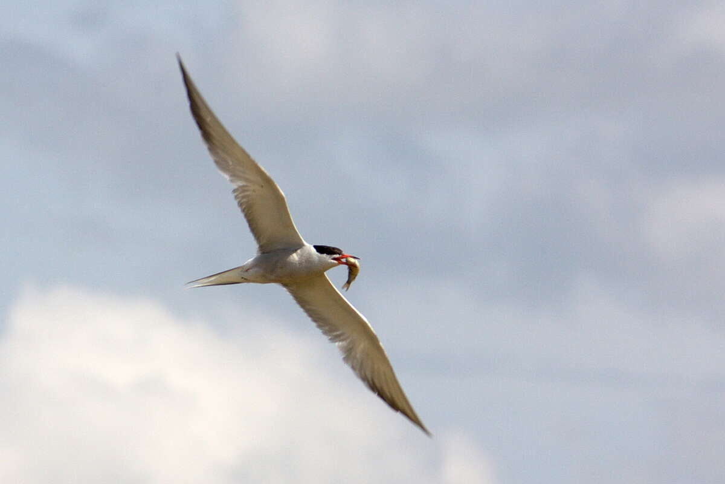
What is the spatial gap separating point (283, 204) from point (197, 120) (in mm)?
1860

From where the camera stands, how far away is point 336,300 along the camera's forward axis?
69.6 feet

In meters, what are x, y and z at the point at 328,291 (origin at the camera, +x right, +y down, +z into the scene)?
(-0.55, 0.80, 21.14)

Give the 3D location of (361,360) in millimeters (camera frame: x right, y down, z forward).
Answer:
(-15, 1961, 21547)

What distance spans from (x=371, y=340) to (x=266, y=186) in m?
3.54

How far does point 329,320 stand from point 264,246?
6.52 ft

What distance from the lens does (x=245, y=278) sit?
2031 cm

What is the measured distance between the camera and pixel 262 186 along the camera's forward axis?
63.5 ft

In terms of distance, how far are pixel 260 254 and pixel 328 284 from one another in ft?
4.35

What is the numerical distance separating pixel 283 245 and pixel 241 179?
1482mm

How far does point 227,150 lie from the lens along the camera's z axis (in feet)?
62.6

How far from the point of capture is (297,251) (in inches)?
798

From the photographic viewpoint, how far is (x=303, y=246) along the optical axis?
20359 millimetres

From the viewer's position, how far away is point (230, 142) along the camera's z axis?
18.9 meters

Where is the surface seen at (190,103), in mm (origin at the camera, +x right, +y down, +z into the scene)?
(-2443, -1963, 18547)

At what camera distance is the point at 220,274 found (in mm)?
19984

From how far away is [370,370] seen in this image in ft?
70.6

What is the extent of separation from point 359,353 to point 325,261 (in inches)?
81.4
